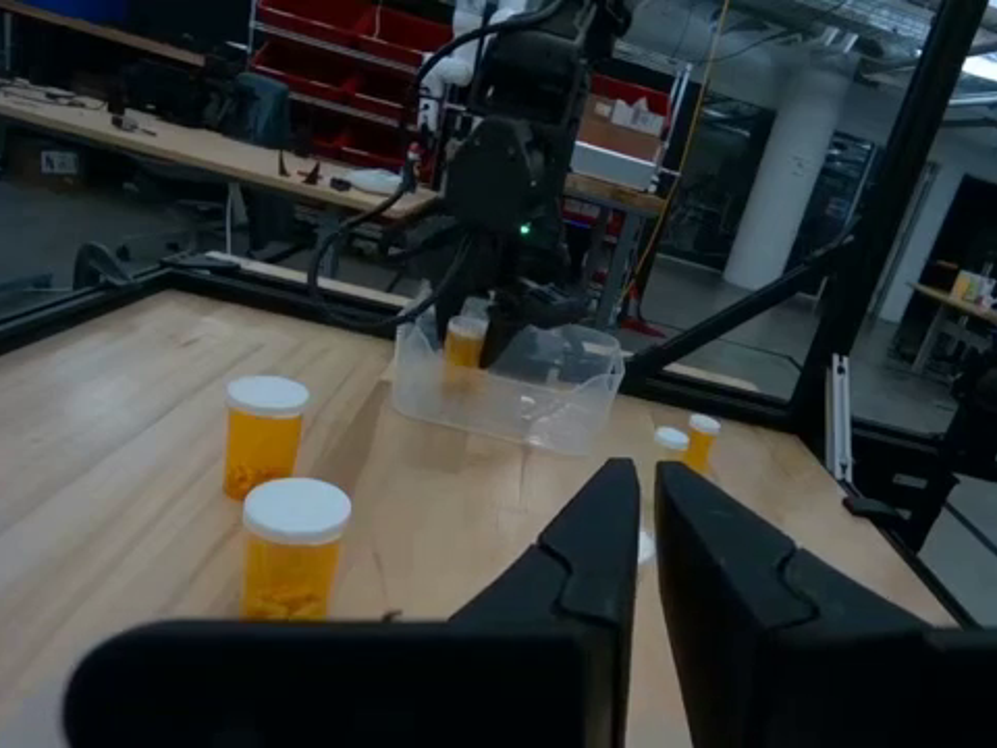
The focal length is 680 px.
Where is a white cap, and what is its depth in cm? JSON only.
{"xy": [300, 508], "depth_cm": 29.3}
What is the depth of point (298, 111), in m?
3.318
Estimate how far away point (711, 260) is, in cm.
513.5
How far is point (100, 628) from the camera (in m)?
0.280
